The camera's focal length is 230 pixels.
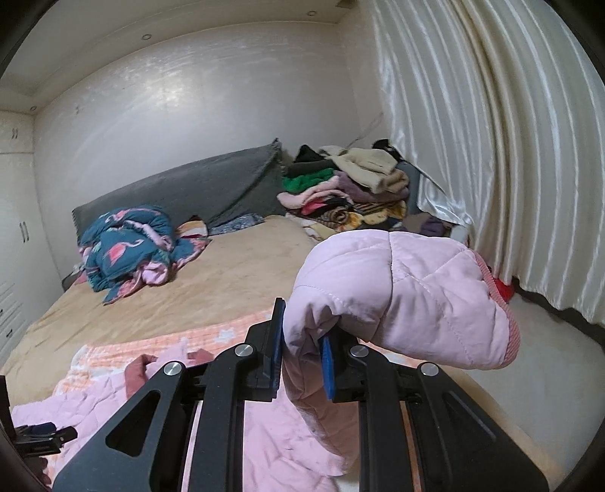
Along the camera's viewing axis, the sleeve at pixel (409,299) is 0.3 feet out.
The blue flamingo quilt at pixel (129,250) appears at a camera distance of 3.2 feet.
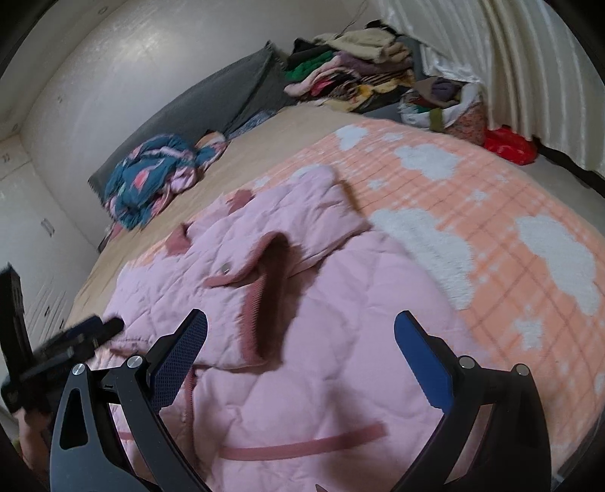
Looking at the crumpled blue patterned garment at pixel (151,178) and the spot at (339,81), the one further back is the spot at (339,81).
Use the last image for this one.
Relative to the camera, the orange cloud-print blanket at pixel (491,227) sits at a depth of 0.7 feet.
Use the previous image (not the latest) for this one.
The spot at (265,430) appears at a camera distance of 0.8 feet.
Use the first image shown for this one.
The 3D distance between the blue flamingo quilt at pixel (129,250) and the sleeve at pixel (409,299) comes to 4.3 feet.
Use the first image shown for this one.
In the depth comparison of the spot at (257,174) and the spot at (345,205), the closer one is the spot at (345,205).
